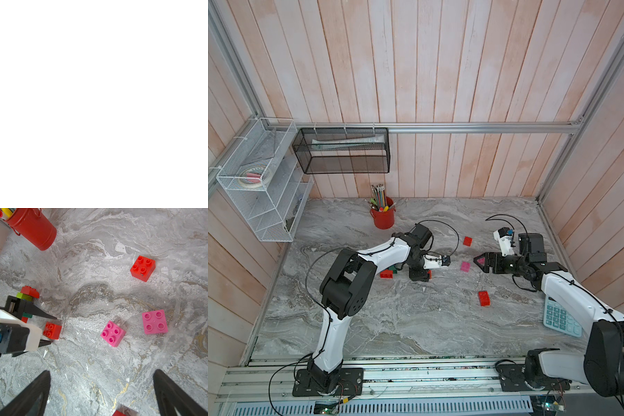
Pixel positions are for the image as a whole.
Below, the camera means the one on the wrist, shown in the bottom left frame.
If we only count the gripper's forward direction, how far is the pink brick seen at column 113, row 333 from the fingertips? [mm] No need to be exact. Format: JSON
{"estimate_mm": 104}
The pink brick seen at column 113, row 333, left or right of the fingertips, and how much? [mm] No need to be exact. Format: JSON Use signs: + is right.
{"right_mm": 17}
